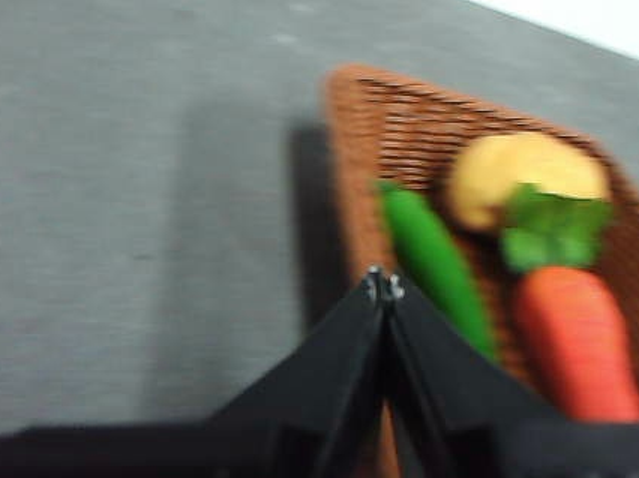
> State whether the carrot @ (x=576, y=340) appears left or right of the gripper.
Right
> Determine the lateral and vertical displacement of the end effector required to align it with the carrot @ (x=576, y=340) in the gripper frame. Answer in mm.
Right: 82 mm; down: 104 mm
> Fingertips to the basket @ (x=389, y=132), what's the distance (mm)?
About 259 mm
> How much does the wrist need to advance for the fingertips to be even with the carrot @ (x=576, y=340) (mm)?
About 130 mm
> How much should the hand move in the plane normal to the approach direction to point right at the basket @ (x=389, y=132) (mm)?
Right: 3 mm; down: 52 mm
